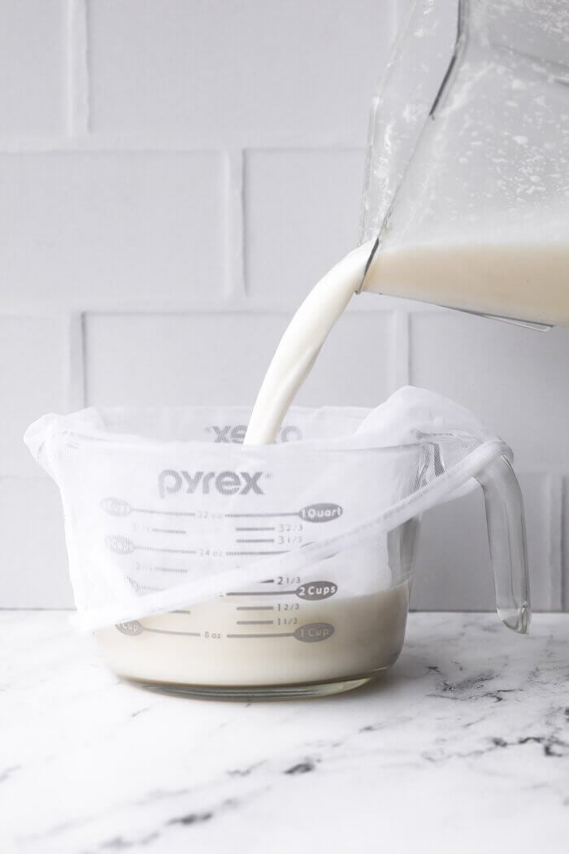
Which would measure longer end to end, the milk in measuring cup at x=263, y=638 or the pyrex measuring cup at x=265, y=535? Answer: The pyrex measuring cup
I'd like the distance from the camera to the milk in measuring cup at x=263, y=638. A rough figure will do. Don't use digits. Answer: Six hundred twenty-seven millimetres
